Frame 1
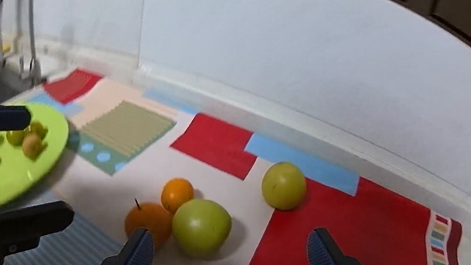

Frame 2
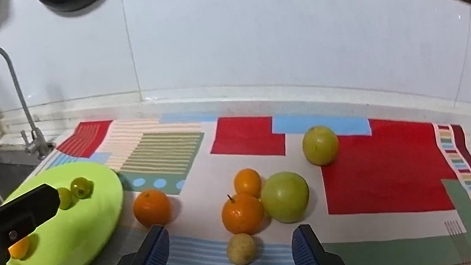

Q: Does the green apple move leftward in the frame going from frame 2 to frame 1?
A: yes
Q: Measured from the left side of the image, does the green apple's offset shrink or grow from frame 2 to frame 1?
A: shrink
